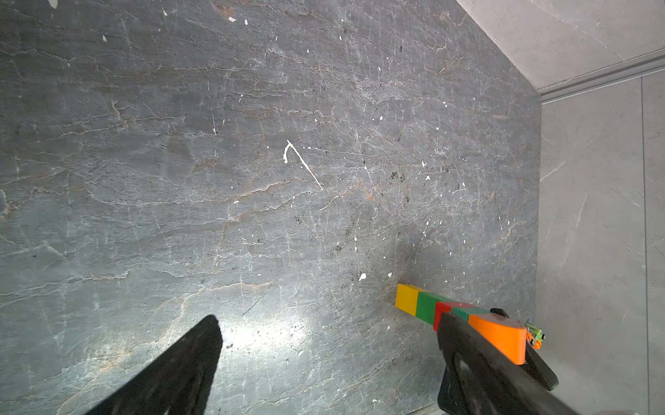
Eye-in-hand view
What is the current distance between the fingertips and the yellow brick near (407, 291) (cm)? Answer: 28
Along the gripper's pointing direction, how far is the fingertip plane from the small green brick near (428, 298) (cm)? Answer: 15
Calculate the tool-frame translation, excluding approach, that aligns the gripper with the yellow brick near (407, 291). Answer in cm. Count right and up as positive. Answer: [11, -18]
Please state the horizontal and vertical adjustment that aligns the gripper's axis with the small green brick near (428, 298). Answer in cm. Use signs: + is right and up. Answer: [13, -16]
